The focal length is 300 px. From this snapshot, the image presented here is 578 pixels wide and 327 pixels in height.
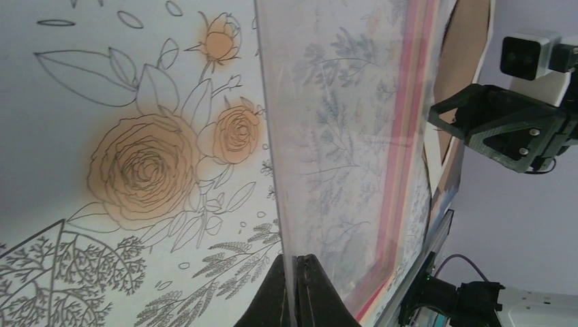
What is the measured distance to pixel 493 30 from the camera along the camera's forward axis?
661 millimetres

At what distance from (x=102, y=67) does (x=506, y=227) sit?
0.938 metres

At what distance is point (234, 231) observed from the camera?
14.5 centimetres

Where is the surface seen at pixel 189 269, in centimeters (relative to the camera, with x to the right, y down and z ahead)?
(-4.4, 4.6, 12.7)

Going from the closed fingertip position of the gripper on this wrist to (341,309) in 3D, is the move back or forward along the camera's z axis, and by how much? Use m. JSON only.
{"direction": "back", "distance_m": 0.037}

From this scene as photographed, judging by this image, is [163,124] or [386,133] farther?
[386,133]

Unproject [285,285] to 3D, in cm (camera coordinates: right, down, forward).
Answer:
(-0.1, 2.9, 6.9)

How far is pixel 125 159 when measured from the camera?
0.313ft

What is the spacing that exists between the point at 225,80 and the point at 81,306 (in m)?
0.094

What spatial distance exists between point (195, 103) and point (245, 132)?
2.9cm

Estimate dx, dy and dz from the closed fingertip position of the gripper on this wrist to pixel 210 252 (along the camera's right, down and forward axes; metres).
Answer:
(-0.038, 0.007, 0.040)

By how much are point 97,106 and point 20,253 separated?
1.77 inches

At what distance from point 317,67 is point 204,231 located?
0.106 m

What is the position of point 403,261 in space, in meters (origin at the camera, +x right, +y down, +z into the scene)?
(0.180, 0.158, 0.467)

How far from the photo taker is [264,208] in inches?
6.26

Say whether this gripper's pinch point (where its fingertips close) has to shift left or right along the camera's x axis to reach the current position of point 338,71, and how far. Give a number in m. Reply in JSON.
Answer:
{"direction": "right", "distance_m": 0.029}

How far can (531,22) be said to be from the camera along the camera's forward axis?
24.49 inches

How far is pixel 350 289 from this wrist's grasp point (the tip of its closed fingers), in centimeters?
23.3

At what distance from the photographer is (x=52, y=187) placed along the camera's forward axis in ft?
0.268

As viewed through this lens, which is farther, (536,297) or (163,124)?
(536,297)

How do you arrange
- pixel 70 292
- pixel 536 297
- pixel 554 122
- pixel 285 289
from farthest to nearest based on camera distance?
pixel 536 297, pixel 554 122, pixel 70 292, pixel 285 289

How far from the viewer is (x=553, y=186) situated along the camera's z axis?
0.676 m

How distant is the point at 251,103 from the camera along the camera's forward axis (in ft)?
0.439

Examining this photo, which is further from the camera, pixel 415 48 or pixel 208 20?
pixel 415 48

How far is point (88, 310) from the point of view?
0.097 meters

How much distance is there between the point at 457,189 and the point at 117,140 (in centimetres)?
85.8

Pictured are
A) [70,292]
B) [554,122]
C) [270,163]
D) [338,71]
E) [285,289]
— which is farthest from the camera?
[554,122]
